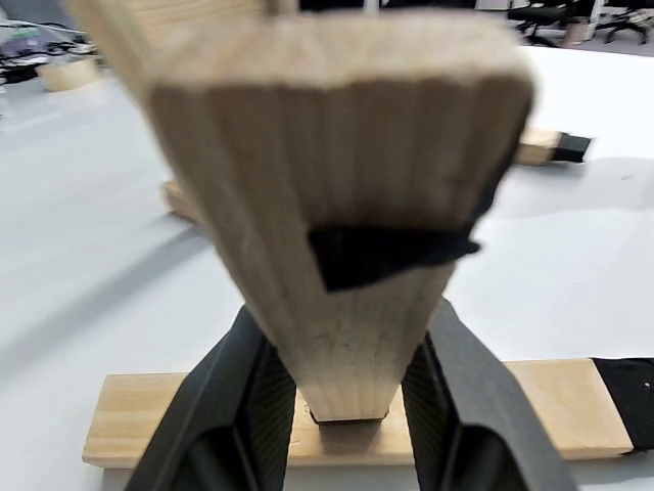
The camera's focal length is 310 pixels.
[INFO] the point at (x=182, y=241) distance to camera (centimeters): 22.9
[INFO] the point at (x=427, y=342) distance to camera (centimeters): 6.3
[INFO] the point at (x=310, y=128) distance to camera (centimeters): 3.2
